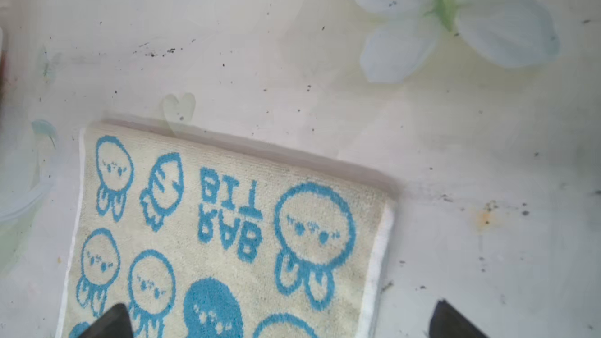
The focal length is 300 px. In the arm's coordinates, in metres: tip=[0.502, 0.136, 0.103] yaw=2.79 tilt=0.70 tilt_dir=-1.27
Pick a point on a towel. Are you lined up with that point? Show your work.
Towel: at (235, 246)
Where the gripper would land if it went straight down: (347, 252)
Offset right in the picture ~ -0.076 m
Offset up in the picture ~ -0.004 m
Picture right, in the arm's axes = (cos(yaw), sin(yaw)) = (cos(2.79), sin(2.79)) = (-0.939, 0.344)
Picture up, in the arm's axes = (-sin(yaw), cos(yaw)) = (-0.344, -0.939)
Move = offset right * picture right + offset up * picture up = -0.076 * (-0.939, 0.344) + (-0.004) * (-0.344, -0.939) = (0.073, -0.022) m
Target = tip + move = (0.502, 0.136) + (0.073, -0.022) = (0.575, 0.114) m
Length of the move = sqrt(0.073**2 + (-0.022)**2) = 0.076 m
Lined up (within 0.02 m)? 0.076 >= 0.02, so no
